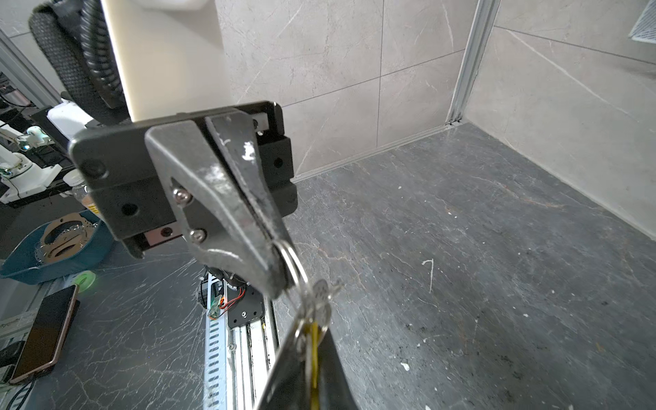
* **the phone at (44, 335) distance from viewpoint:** 47.0 cm
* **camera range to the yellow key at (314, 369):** 6.9 cm
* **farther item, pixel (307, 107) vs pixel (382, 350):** pixel (307, 107)
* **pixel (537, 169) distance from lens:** 56.4 cm
